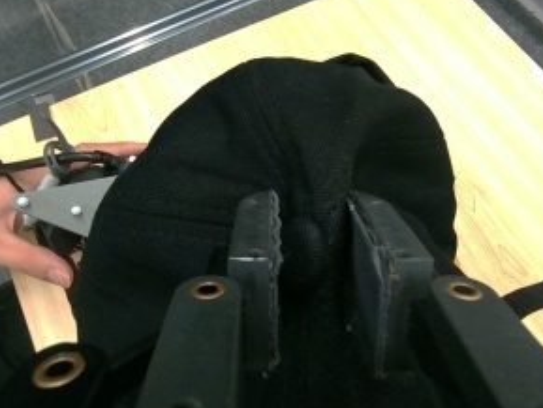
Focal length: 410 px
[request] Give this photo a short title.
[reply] Gripper reaching for headwear
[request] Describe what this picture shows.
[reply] A gripper's two dark jaws are positioned over a black fabric item on a light wooden surface, with a person's hand visible at the left.
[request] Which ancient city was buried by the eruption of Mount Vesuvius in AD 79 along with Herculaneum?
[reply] Pompeii was buried by the eruption.
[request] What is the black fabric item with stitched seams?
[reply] A cap
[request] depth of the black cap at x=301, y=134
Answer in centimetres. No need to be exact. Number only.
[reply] 12
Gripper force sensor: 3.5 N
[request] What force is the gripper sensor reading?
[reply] 3.5 N
